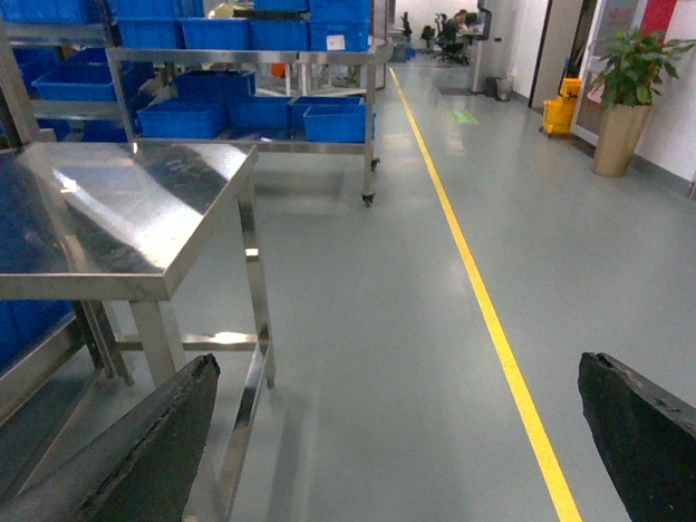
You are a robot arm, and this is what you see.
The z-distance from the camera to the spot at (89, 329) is 4 feet.
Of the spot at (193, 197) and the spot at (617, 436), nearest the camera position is the spot at (617, 436).
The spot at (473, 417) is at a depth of 4 feet.
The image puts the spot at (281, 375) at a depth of 5 feet.
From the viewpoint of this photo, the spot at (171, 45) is 8 feet away.
